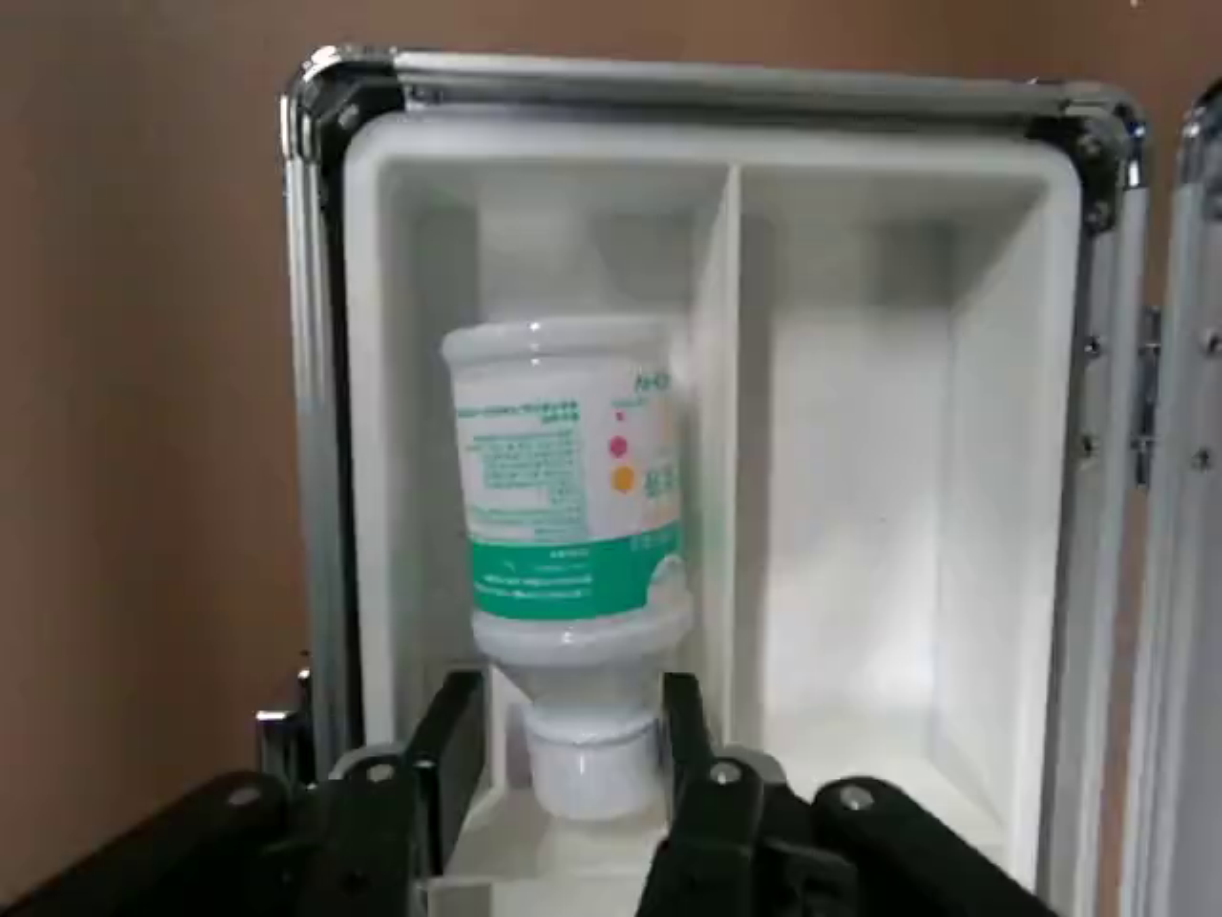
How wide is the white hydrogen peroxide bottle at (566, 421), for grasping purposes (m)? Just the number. 0.039
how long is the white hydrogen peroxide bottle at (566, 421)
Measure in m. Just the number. 0.097
